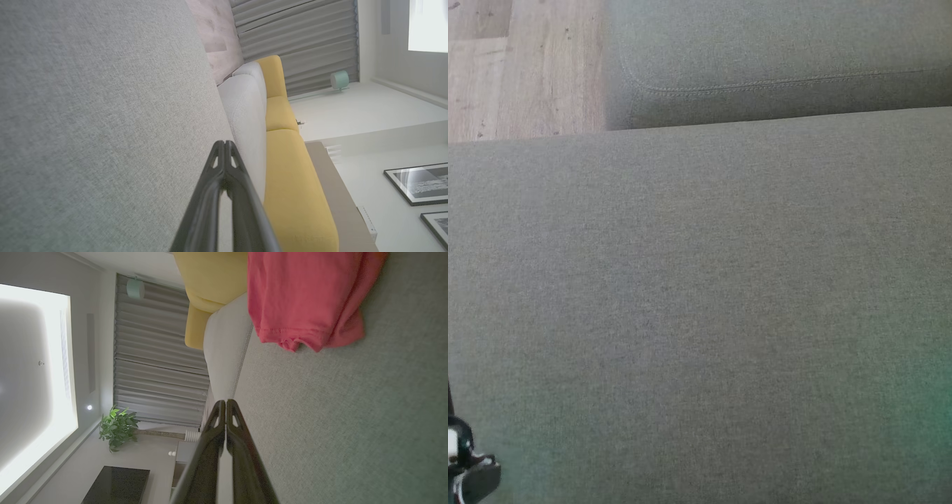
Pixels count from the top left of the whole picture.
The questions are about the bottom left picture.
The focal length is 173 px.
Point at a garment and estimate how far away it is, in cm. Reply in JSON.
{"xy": [304, 297], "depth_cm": 15.2}
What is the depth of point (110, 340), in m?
3.295
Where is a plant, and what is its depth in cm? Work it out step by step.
Location: (117, 427)
Edges: (108, 415), (131, 441)
Size in pixels = √((131 - 108)² + (441 - 415)²) = 35 px
True size ≈ 65.9 cm
Depth = focal length × true size / size in pixels = 173 × 65.9 / 35 = 325.7 cm
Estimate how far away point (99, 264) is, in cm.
259.1
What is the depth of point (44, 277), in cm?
187.9
